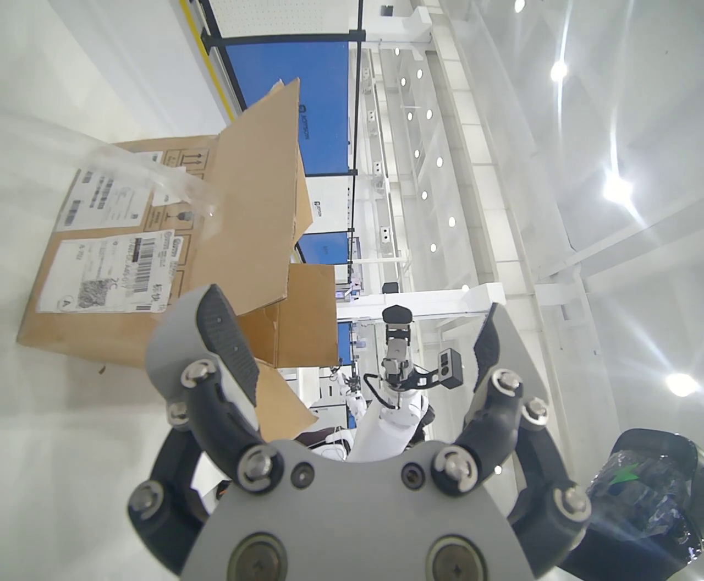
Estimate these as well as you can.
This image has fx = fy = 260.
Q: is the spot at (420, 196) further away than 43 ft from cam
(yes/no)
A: No
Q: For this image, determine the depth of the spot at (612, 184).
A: I'd say 10.5 ft.
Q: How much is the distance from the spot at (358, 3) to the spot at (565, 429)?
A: I get 19.7 ft.
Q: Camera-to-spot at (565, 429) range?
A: The spot at (565, 429) sits about 13.5 ft away.
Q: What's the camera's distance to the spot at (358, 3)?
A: I'd say 5.4 ft.
